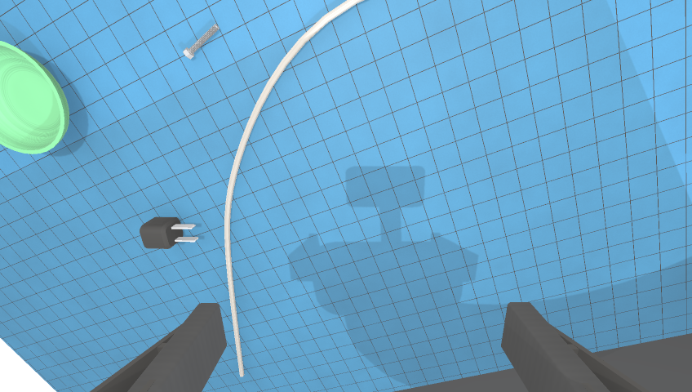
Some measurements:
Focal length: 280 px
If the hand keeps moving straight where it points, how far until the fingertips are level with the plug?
141 mm
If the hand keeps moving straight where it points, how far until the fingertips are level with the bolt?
147 mm
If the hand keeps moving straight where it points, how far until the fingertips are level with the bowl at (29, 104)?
157 mm
